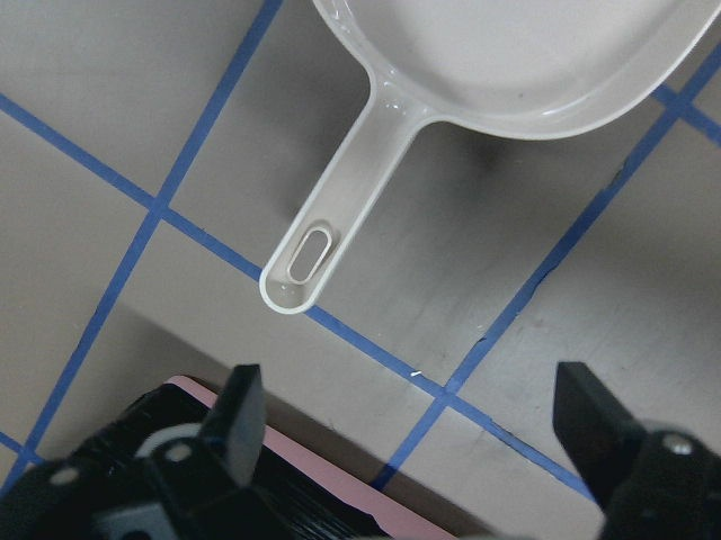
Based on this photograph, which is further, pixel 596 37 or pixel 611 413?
pixel 596 37

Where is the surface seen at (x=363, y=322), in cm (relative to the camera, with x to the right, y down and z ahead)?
(-0.5, 4.0, 38.3)

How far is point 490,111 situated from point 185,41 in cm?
20.5

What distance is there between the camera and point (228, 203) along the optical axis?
369mm

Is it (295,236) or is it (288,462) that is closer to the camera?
(295,236)

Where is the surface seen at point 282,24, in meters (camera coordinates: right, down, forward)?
(-0.057, -0.158, 0.342)

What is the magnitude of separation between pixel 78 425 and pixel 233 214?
0.216 metres

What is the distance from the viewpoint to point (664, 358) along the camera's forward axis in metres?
0.374

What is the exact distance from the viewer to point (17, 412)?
16.33 inches

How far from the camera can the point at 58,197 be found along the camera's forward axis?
374 mm

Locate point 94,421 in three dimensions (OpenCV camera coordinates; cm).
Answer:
(-21.7, 12.1, 41.4)

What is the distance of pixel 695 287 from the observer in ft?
1.185

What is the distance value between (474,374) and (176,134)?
0.270 meters

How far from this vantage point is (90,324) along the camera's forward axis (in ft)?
1.296

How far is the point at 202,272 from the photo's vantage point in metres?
0.383

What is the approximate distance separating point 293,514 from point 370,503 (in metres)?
0.069

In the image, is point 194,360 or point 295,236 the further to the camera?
point 194,360

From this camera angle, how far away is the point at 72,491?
91 millimetres

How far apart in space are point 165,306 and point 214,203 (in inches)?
3.47

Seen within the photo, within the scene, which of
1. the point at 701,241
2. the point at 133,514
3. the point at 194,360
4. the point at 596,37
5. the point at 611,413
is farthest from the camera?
the point at 194,360

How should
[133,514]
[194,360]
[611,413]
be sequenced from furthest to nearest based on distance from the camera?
[194,360] → [611,413] → [133,514]

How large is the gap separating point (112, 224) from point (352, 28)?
21.5cm

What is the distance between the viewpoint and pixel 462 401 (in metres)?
0.391
